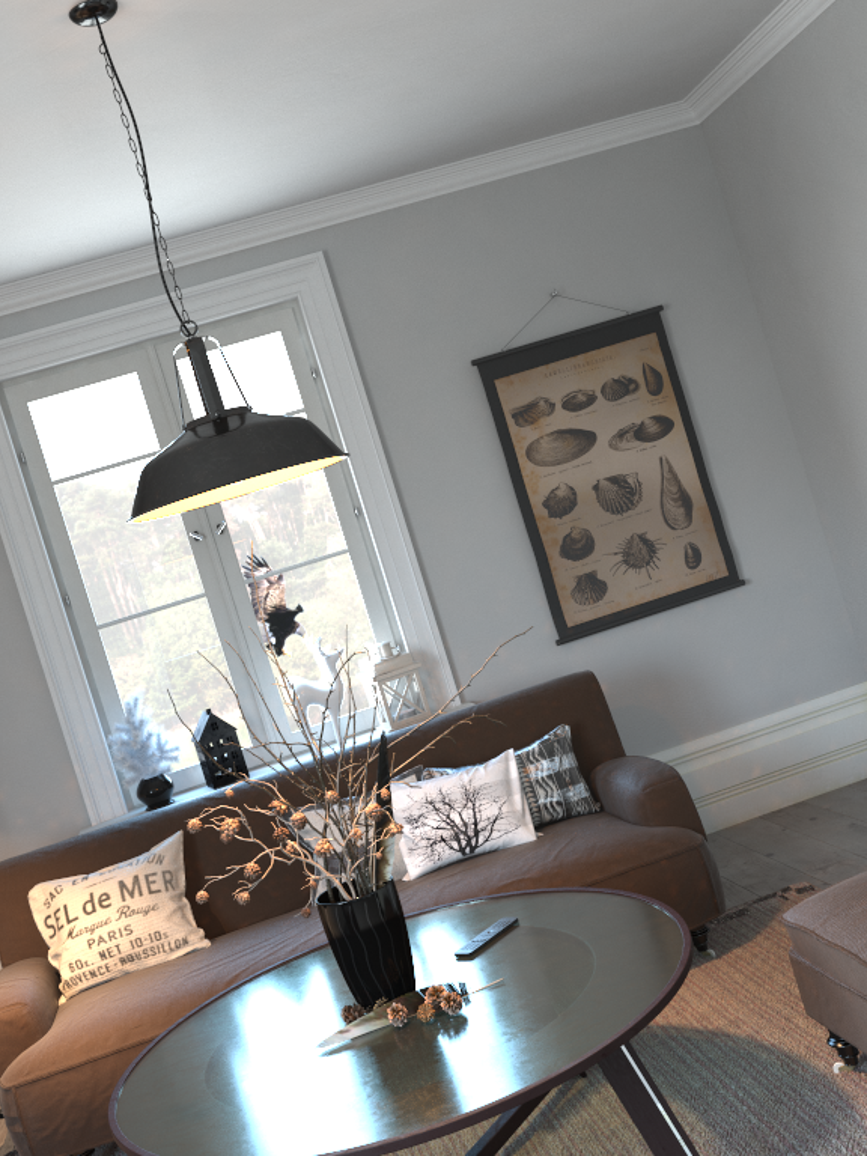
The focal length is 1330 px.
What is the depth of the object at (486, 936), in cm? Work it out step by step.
Edge pixels: (457, 960), (515, 917)
Actual size ≈ 17.0 cm
Apparent size = √((515 - 457)² + (960 - 917)²) = 72 px
Depth = focal length · actual size / apparent size = 1330 · 17.0 / 72 = 314.0 cm
